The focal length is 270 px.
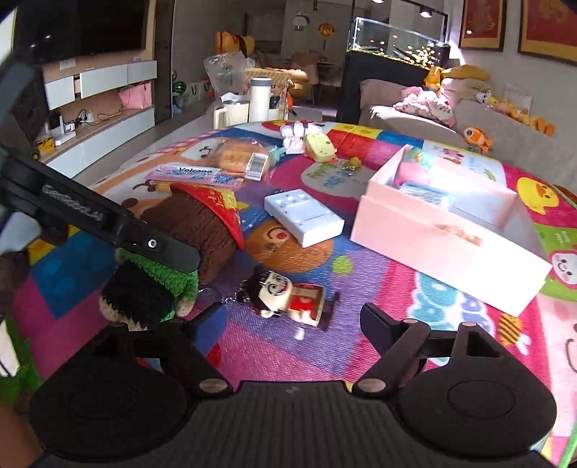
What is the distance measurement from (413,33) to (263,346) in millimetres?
2888

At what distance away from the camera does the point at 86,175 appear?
4.852ft

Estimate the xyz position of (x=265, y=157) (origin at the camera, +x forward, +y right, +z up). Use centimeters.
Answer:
(33.2, -3.5, 10.9)

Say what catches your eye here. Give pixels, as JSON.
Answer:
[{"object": "hard little figurine", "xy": [289, 296]}]

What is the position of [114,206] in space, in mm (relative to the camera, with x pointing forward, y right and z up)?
(105, -83, 17)

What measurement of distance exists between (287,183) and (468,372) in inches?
13.00

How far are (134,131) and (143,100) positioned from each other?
352mm

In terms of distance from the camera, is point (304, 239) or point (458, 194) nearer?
point (304, 239)

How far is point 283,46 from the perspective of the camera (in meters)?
4.608

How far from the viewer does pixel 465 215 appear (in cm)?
34.3

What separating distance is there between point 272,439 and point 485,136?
5.655ft

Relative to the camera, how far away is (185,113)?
2.889 metres

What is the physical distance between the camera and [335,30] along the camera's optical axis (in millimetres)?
4212

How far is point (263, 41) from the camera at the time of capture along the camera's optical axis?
464.4cm

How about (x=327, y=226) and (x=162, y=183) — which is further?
(x=162, y=183)

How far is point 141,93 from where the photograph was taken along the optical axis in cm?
201.1

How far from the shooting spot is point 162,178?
0.291m

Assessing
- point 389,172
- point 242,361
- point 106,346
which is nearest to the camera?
point 106,346
